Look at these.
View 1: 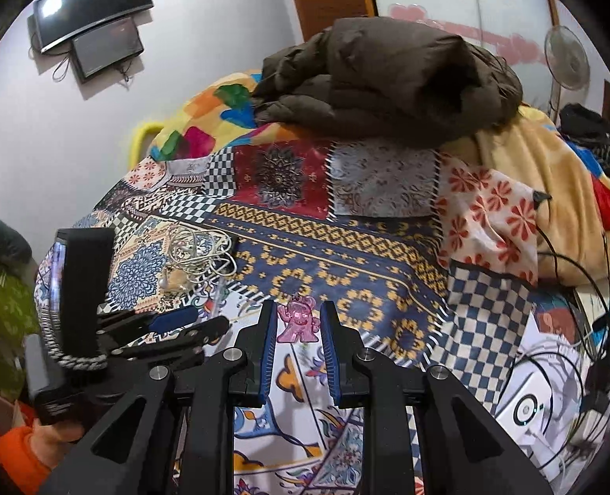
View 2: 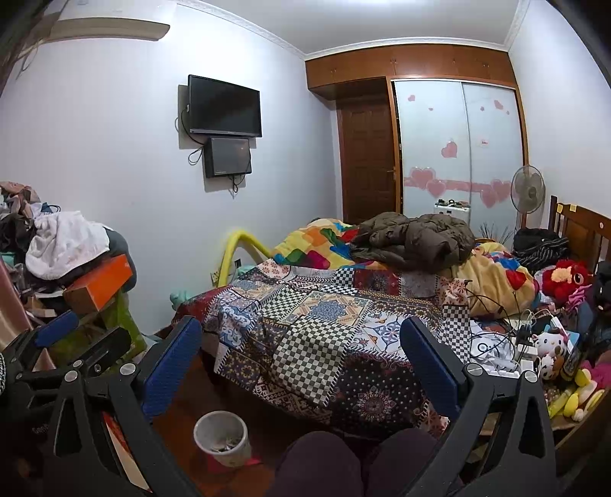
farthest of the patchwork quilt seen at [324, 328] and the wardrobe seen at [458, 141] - the wardrobe
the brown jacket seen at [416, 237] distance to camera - 0.807m
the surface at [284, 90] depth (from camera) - 2.047m
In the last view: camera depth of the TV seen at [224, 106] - 1.392m
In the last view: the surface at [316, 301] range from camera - 0.849m
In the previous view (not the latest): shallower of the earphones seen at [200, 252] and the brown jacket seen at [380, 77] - the brown jacket
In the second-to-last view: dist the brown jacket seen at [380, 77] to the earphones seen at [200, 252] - 0.292m
